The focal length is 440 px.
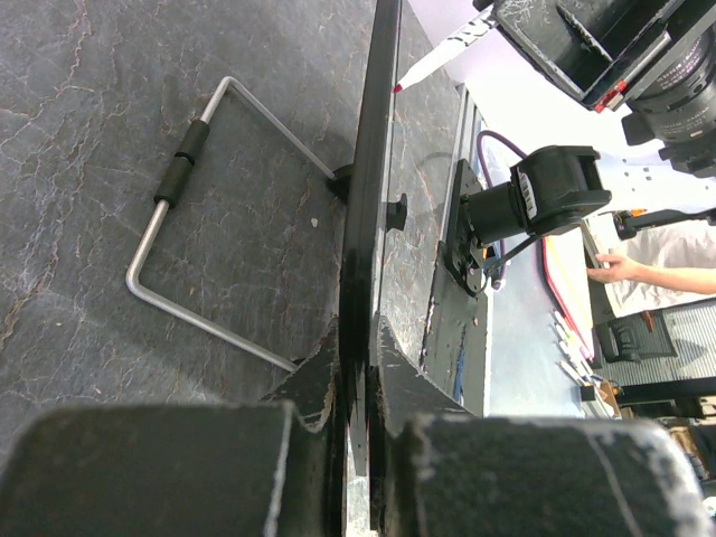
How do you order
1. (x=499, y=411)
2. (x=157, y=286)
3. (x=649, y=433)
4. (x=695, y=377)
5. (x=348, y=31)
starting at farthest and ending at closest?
(x=695, y=377)
(x=499, y=411)
(x=348, y=31)
(x=157, y=286)
(x=649, y=433)

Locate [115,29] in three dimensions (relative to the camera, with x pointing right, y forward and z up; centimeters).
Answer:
(-12.3, 21.4, 11.8)

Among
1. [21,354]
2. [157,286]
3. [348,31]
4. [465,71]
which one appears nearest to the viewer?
[21,354]

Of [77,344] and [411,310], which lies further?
[411,310]

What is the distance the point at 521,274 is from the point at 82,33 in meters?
0.641

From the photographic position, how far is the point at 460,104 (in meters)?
0.673

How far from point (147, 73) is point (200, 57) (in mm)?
44

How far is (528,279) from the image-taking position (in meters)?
0.725

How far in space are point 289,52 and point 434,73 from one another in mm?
339

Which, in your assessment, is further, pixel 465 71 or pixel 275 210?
pixel 465 71

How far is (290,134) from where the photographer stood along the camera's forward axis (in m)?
0.304

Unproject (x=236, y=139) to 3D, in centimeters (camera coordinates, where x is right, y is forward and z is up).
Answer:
(-7.7, 26.3, 7.8)

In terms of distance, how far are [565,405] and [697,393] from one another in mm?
3366

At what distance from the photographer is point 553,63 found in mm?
238

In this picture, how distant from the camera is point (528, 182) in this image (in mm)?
460

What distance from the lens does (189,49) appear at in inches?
9.86

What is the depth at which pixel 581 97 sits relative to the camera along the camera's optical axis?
25.0 cm

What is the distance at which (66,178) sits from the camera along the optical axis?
0.177 metres

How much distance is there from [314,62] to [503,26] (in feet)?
0.605

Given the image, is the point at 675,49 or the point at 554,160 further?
the point at 554,160

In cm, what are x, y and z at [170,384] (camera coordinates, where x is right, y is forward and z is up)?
(-8.5, 19.0, -5.0)

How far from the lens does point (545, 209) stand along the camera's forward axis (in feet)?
1.449

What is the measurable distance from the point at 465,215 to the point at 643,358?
13.454ft
